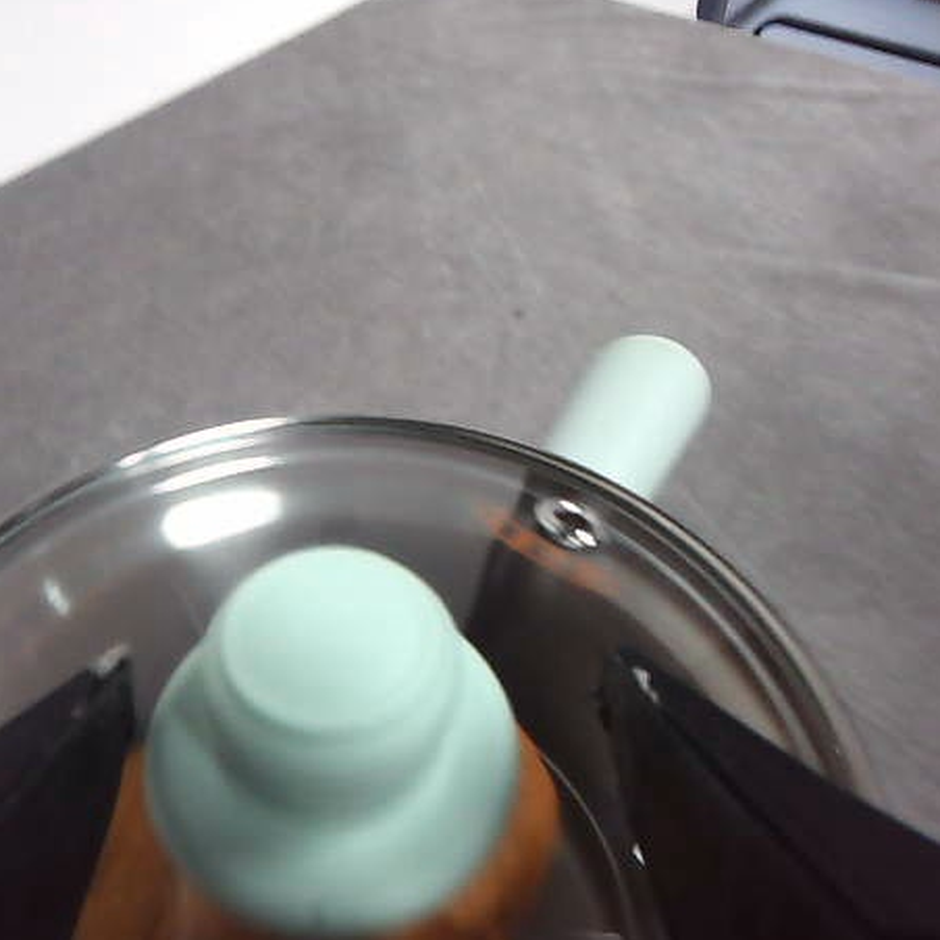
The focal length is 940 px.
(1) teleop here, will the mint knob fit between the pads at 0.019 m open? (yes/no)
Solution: No.
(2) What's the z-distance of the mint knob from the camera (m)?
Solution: 0.104
